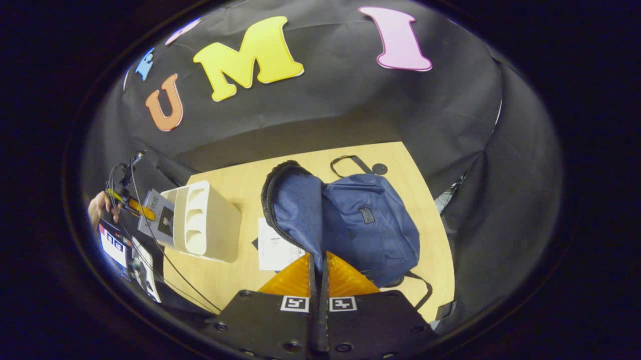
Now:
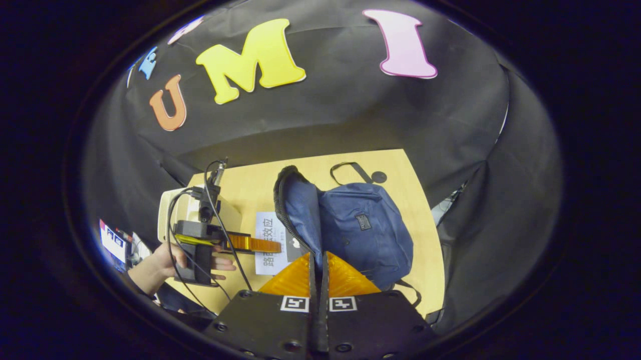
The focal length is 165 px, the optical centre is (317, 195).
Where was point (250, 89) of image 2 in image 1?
[248, 85]
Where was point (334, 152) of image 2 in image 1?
[334, 146]
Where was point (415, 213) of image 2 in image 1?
[419, 203]
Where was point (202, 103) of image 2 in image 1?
[199, 101]
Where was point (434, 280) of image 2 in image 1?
[443, 271]
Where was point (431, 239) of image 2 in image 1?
[437, 228]
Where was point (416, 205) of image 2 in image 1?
[419, 195]
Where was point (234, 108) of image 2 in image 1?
[231, 105]
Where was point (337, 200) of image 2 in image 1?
[340, 193]
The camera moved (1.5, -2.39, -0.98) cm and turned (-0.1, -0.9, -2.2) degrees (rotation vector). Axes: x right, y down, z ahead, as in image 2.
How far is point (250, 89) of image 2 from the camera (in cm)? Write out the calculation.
Same point in image 1: (248, 85)
Lens distortion: too large to triangulate
Depth by eye ≈ 42.3 cm
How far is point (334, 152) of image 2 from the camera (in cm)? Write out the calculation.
Same point in image 1: (334, 146)
Lens distortion: too large to triangulate
Depth by eye ≈ 66.0 cm
